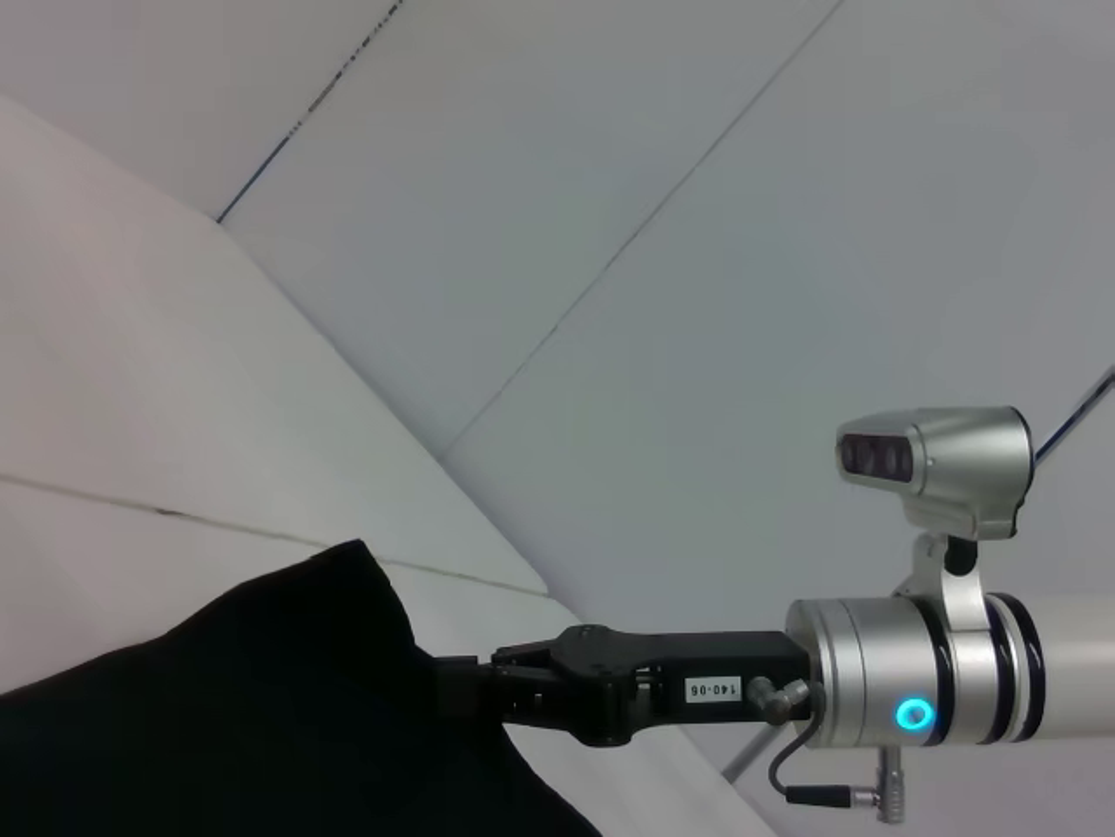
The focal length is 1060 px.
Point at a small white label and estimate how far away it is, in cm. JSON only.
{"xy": [702, 689], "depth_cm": 44.1}
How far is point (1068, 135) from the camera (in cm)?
85.5
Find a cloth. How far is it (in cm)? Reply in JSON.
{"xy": [276, 715], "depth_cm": 40.1}
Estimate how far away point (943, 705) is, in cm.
42.4
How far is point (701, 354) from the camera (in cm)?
93.5
